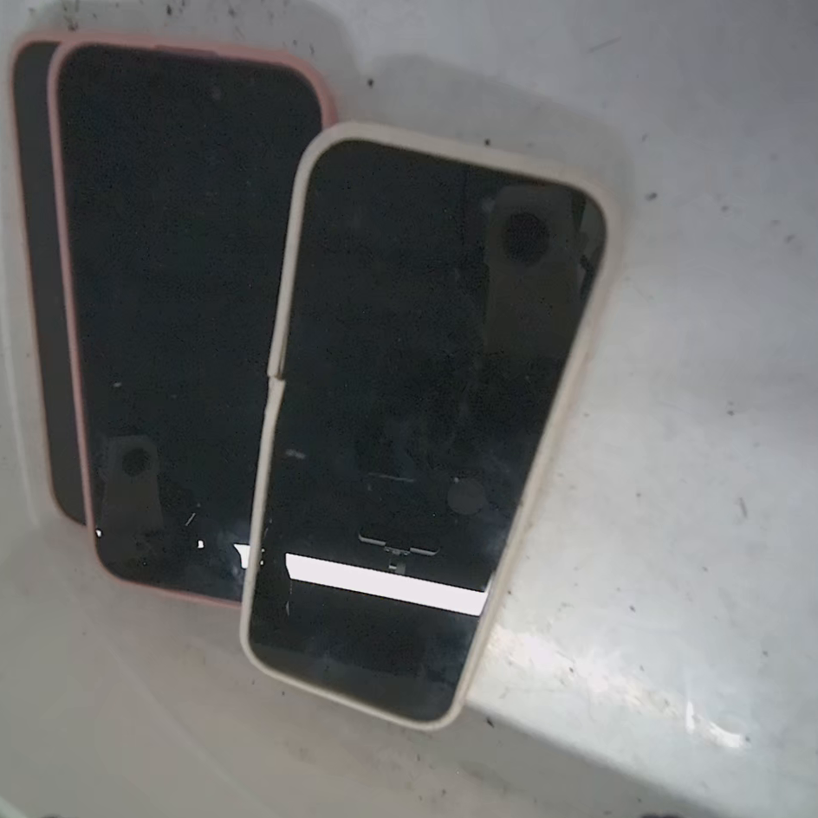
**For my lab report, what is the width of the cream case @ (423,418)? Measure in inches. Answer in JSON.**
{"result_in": 3.1}

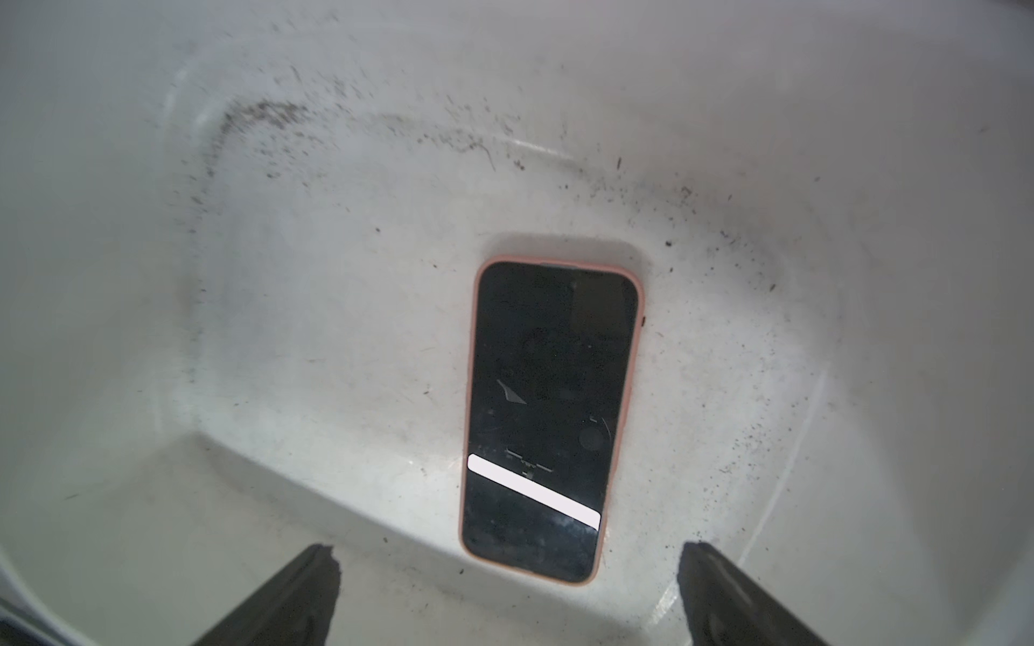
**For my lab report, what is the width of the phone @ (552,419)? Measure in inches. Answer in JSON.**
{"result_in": 2.9}

